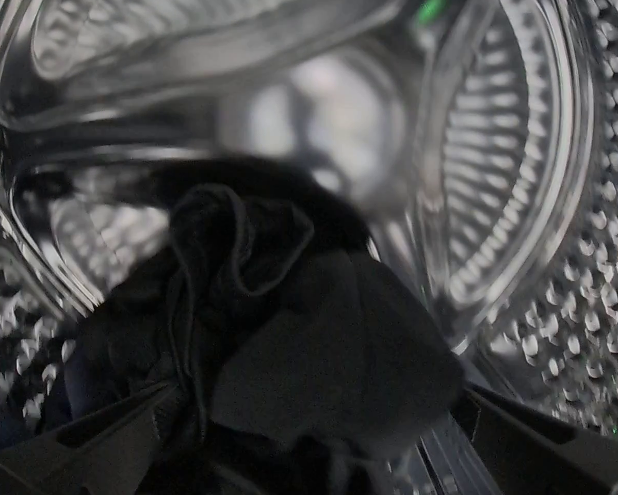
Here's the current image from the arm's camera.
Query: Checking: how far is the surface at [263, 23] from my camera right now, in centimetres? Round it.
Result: 11
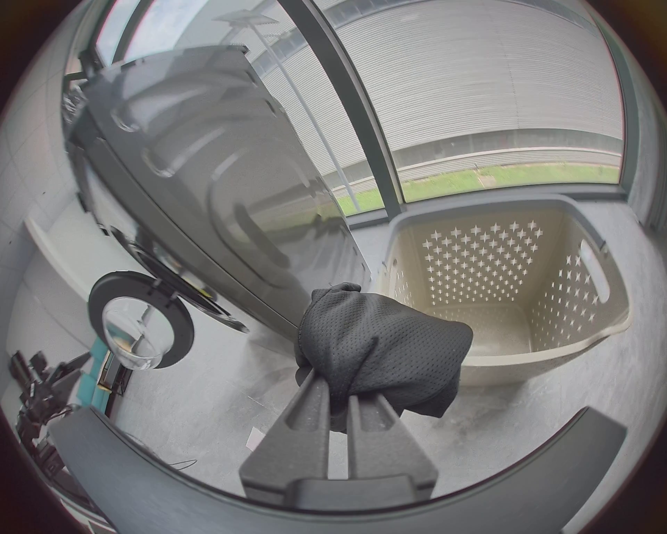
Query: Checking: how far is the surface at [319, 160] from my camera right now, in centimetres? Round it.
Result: 80
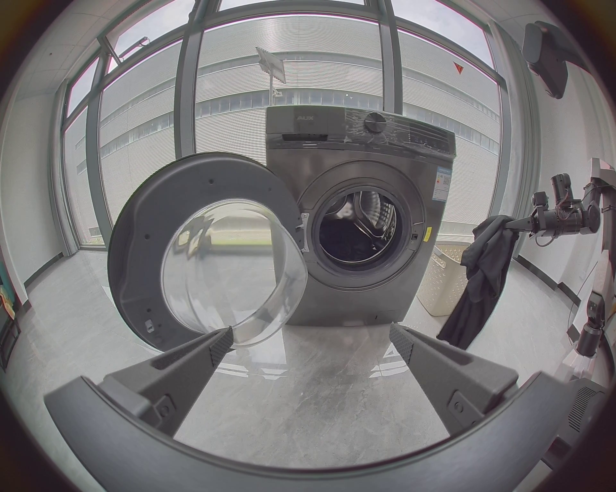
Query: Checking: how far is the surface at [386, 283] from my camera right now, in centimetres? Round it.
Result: 60
